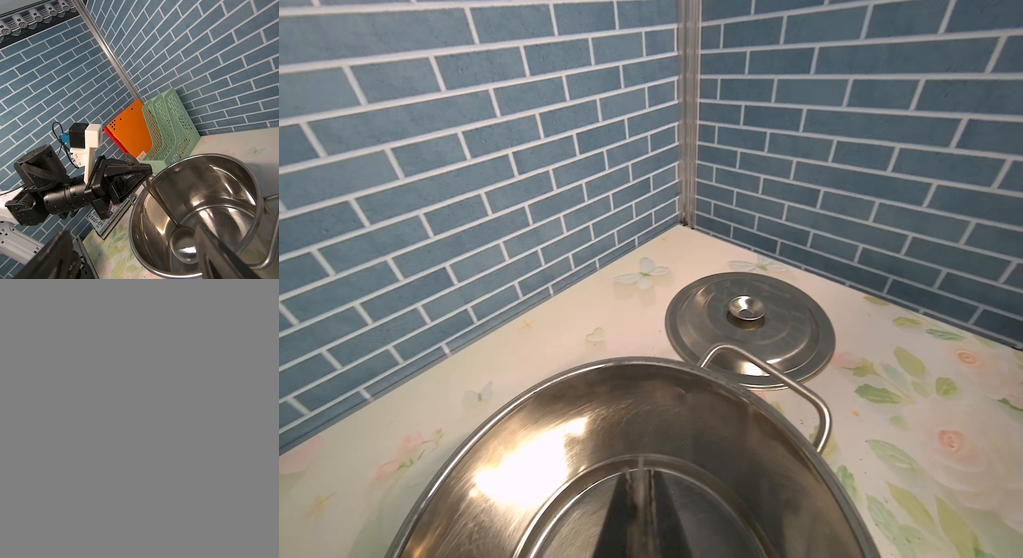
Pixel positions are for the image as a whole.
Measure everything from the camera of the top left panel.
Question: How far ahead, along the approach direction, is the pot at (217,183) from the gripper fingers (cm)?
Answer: Looks like 25.6cm.

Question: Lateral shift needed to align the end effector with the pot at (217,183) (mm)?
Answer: 223mm to the right, more or less.

